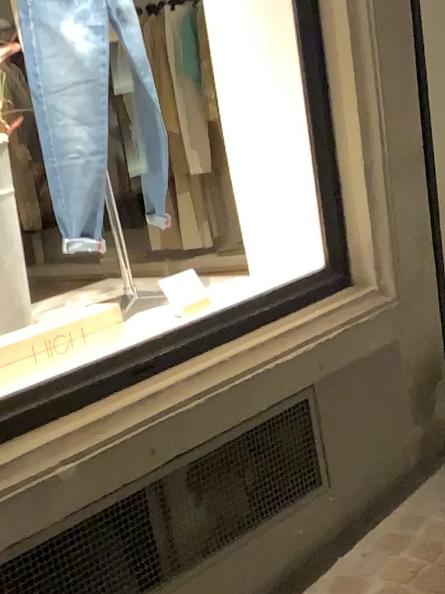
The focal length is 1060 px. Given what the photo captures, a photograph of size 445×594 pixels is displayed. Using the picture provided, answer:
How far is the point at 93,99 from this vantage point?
2905 millimetres

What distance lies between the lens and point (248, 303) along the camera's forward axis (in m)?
2.84

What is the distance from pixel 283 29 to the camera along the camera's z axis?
119 inches

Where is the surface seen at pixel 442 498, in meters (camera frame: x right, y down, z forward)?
(0.61, 0.55, 2.87)

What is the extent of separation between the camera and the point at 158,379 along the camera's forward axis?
244 centimetres

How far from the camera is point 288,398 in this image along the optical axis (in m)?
2.66

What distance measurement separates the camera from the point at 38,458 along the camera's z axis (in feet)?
6.97

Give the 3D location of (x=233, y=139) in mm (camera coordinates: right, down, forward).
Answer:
(33, -466, 3242)

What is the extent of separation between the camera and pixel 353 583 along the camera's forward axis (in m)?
2.56

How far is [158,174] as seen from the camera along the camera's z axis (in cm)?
314

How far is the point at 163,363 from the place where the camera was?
2.50 metres
